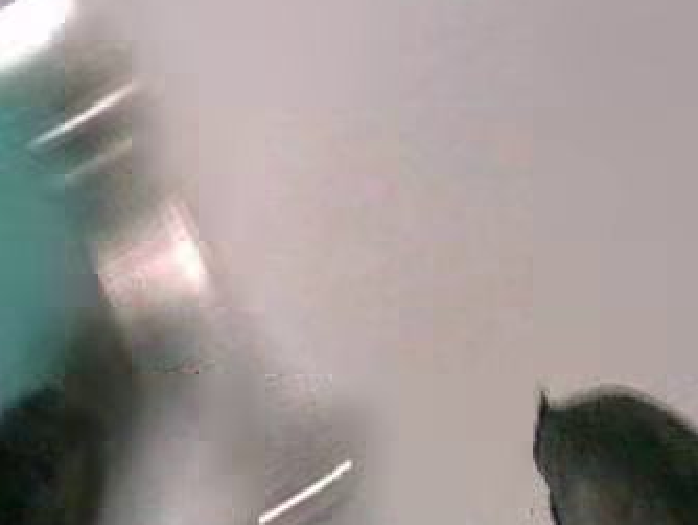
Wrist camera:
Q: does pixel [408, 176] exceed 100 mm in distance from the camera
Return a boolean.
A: True
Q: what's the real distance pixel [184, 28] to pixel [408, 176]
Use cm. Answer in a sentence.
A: The segment joining pixel [184, 28] and pixel [408, 176] has a length of 8.8 cm.
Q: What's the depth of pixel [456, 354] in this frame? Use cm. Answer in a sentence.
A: The distance from the camera to pixel [456, 354] is 21.0 cm.
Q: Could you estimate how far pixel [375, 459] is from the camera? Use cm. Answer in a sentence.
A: The camera sees pixel [375, 459] at a depth of 19.8 cm.
